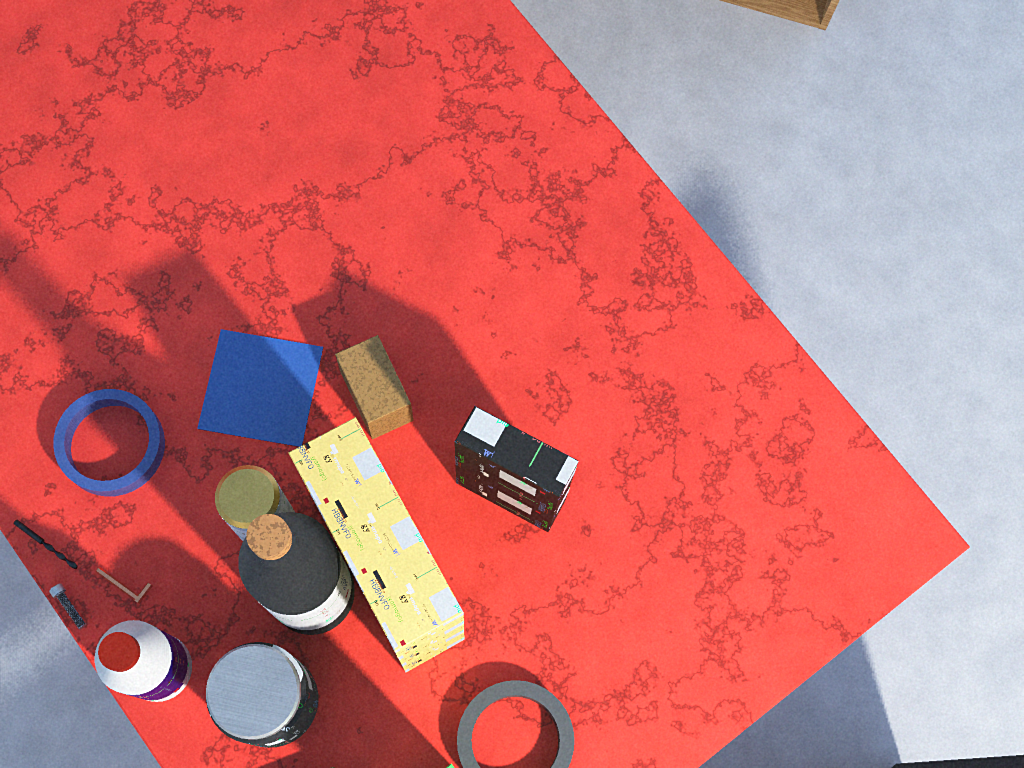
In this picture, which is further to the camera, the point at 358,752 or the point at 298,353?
the point at 298,353

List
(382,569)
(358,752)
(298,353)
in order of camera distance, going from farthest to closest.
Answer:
(298,353) → (358,752) → (382,569)

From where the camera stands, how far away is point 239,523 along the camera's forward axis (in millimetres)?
1190

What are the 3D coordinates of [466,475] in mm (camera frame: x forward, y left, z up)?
(1281, 40, -80)

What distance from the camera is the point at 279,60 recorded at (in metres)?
1.45

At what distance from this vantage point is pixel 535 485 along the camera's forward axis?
1175 millimetres

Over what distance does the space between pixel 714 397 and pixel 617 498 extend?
0.13m

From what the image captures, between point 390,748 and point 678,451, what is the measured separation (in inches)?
14.71

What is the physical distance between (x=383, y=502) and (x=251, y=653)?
0.17m

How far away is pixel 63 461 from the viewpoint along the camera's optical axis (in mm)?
1311

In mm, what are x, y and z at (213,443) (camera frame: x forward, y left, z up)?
(1343, 275, -55)

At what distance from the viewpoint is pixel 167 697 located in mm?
1265

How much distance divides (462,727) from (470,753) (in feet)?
0.07

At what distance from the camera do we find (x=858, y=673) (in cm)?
210.2

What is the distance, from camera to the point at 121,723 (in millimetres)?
2054

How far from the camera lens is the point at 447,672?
1294mm

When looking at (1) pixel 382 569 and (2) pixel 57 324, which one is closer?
(1) pixel 382 569

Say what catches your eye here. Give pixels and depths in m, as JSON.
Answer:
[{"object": "bottle", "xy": [143, 661], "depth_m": 1.158}, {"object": "box", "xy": [512, 469], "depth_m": 1.173}]
